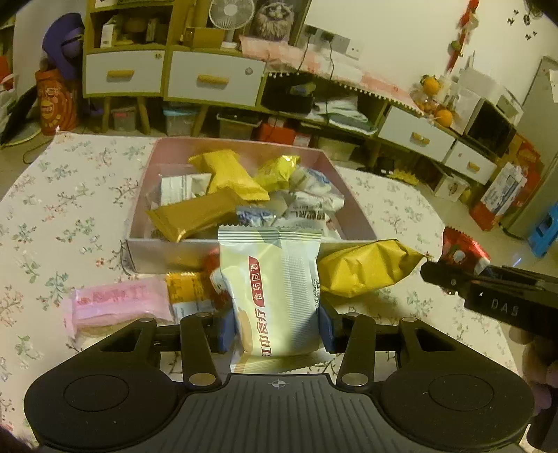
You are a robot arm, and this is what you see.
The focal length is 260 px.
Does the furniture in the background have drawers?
Yes, it has white-fronted drawers.
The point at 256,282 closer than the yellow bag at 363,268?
yes
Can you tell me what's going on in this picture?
A black gripper is at a white packet with an orange label on a patterned cloth, in front of a box of assorted packets, while another black gripper is visible at the right.
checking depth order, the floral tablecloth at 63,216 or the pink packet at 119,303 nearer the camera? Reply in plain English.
It looks like the pink packet is nearer.
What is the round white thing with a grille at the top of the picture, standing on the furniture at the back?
A small fan
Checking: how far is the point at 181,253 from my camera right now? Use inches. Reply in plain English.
The point at 181,253 sits about 8.4 inches away.
